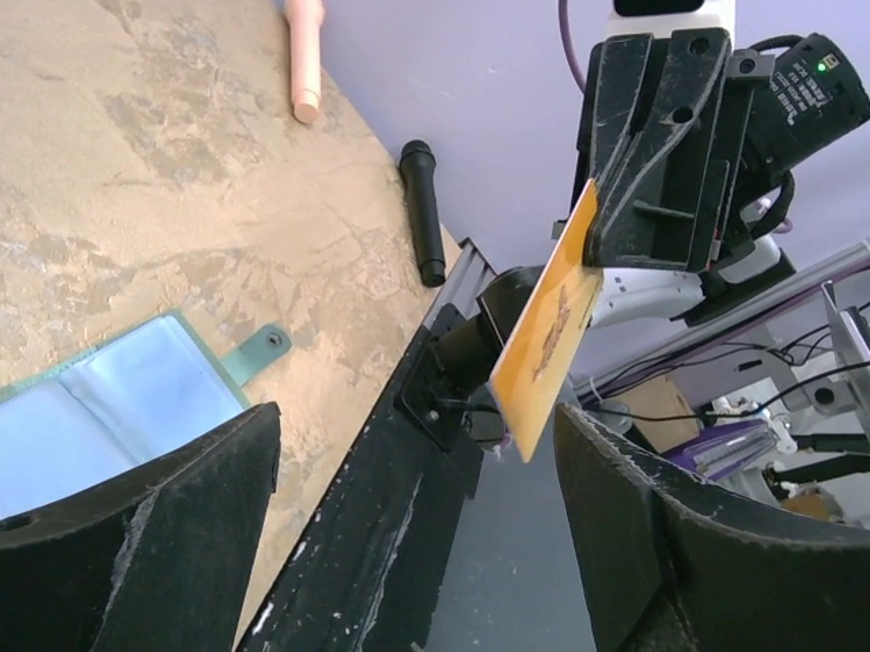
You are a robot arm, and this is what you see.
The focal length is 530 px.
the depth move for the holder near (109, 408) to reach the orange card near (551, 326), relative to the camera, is closer
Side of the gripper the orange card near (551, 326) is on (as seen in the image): right
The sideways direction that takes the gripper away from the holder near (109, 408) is right.
